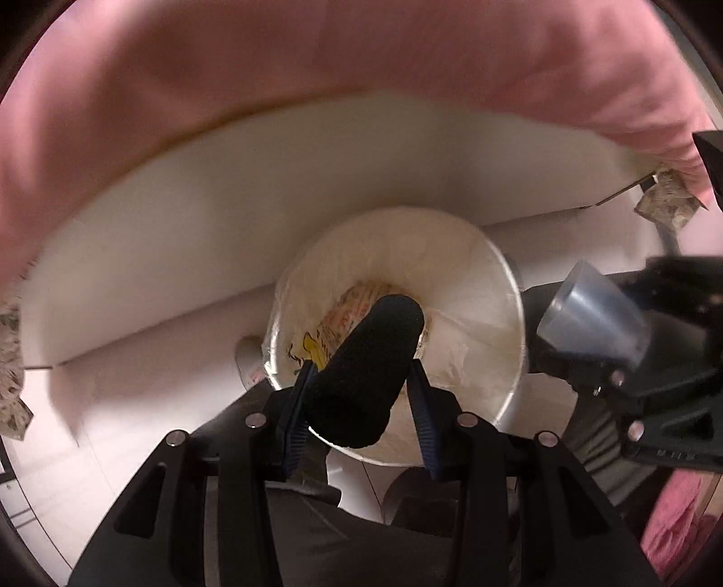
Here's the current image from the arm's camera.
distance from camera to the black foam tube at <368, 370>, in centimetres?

9.7 centimetres

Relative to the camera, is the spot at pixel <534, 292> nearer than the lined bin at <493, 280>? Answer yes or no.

No

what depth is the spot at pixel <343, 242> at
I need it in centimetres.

26.4 centimetres

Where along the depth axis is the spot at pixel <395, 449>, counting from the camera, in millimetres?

242 millimetres

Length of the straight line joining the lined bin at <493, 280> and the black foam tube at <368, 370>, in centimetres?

23.3 centimetres

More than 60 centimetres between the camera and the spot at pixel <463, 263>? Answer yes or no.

No

